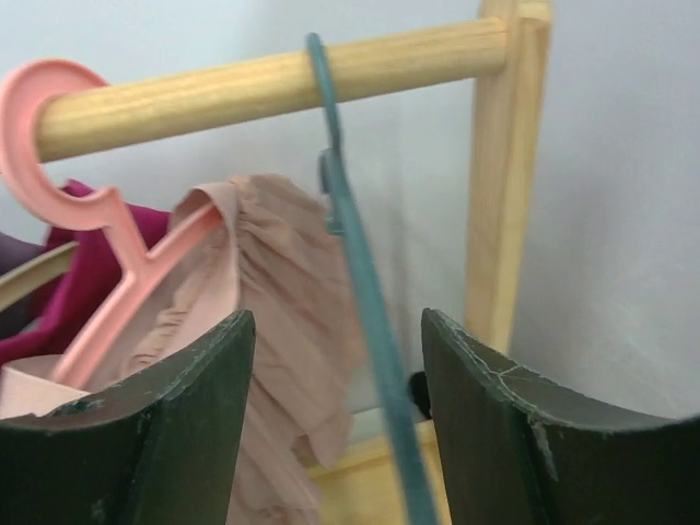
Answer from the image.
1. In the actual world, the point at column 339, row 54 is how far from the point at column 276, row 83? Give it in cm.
3.3 centimeters
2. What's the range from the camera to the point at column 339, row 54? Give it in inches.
8.7 inches
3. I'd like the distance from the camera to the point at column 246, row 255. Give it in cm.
35.5 centimeters
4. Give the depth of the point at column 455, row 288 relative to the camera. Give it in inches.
25.4 inches
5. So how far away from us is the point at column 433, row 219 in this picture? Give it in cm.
57.1 centimeters
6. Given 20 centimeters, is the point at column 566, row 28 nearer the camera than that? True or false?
false
